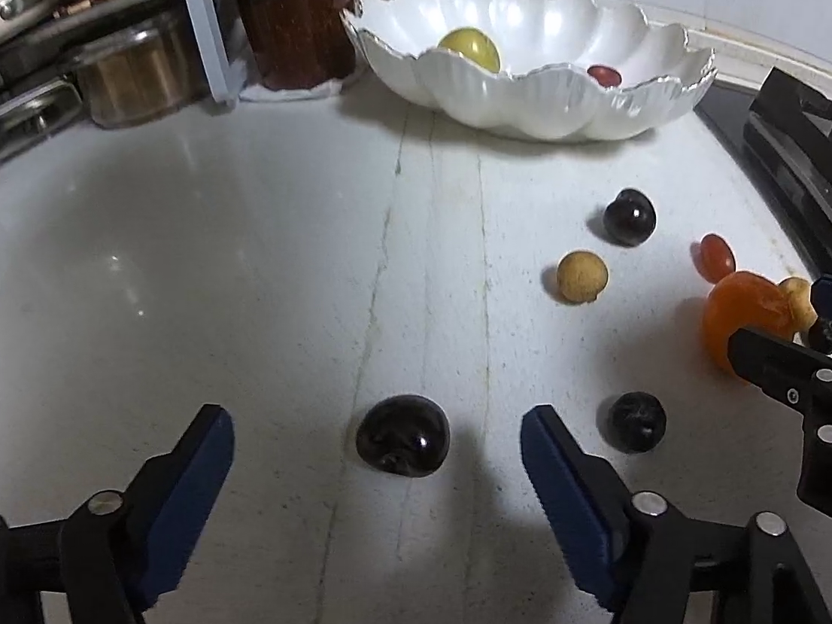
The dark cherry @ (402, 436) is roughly 2.9 centimetres across.
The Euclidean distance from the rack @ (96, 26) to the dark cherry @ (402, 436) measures 39.7 centimetres.
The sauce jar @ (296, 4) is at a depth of 29.9 centimetres.
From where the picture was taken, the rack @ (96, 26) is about 29.4 centimetres away.
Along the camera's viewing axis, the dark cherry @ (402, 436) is 13.4 centimetres out.
